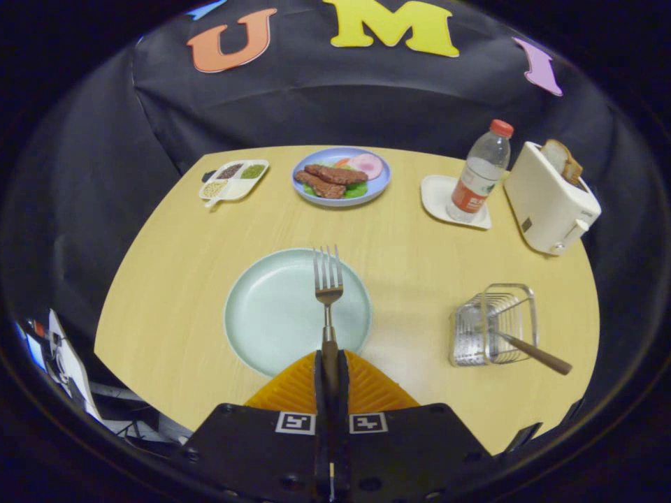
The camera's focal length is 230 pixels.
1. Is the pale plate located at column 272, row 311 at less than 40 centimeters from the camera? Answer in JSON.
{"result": true}
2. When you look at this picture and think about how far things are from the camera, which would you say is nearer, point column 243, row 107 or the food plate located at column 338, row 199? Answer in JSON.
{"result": "food plate located at column 338, row 199"}
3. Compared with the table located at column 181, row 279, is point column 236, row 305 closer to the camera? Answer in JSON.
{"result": true}
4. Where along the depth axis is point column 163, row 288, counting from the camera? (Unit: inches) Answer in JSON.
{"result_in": 13.4}
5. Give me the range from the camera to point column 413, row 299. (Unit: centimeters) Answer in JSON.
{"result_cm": 30.0}
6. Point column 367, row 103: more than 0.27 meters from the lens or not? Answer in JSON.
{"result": true}
